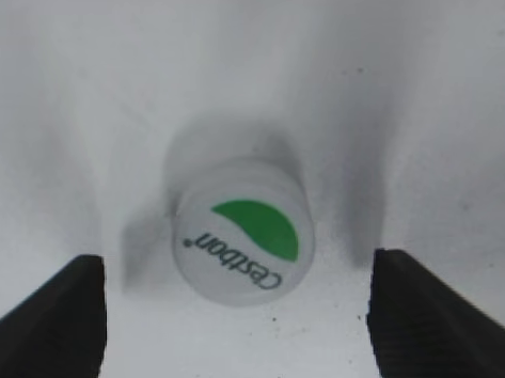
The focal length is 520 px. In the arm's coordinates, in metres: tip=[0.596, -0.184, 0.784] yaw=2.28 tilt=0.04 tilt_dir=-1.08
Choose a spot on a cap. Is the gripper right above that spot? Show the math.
Cap: pixel (241, 229)
Going straight down, the gripper lands at: (240, 293)
Offset right in the image: about 0.001 m
Offset up in the image: about 0.021 m
Image right, in the arm's axes = (cos(yaw), sin(yaw)) = (cos(2.28), sin(2.28)) = (-0.651, 0.759)
Image up, in the arm's axes = (-sin(yaw), cos(yaw)) = (-0.759, -0.651)
Move = offset right * image right + offset up * image up = 0.001 * (-0.651, 0.759) + 0.021 * (-0.759, -0.651) = (-0.017, -0.013) m
New position = tip + move = (0.596, -0.184) + (-0.017, -0.013) = (0.579, -0.197) m
Length of the move = sqrt((-0.017)^2 + (-0.013)^2) = 0.021 m
Lined up (within 0.02 m)? 0.021 >= 0.02, so no
